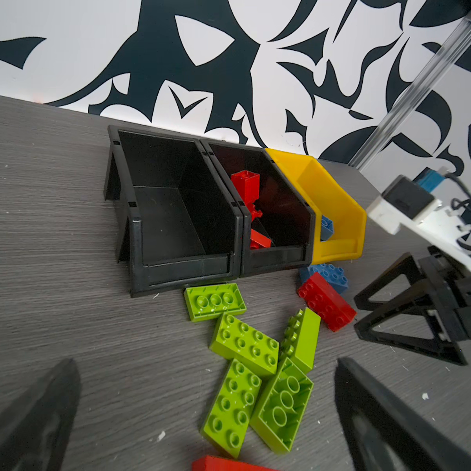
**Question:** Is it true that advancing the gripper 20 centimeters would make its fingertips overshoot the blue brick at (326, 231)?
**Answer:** No

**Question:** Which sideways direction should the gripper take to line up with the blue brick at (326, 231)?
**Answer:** Right

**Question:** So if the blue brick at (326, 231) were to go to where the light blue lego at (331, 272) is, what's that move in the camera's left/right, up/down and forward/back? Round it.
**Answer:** Right: 0 centimeters, down: 5 centimeters and back: 1 centimeter

